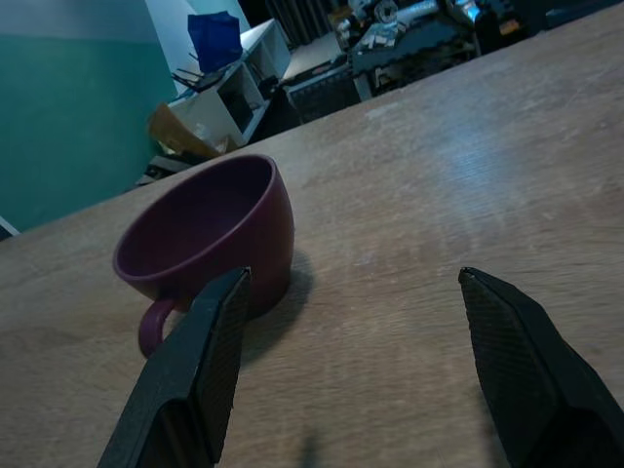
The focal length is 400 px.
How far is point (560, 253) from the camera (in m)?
0.163
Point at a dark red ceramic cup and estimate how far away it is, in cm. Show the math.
Location: (224, 238)
Opposite edges: (125, 280), (292, 218)
Size in the image = sqrt((292 - 125)**2 + (280 - 218)**2) = 178 px
True size ~ 8.6 cm
Depth = focal length * true size / size in the image = 400 * 8.6 / 178 = 19.3 cm
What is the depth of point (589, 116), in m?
0.229
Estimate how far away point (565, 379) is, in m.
0.068
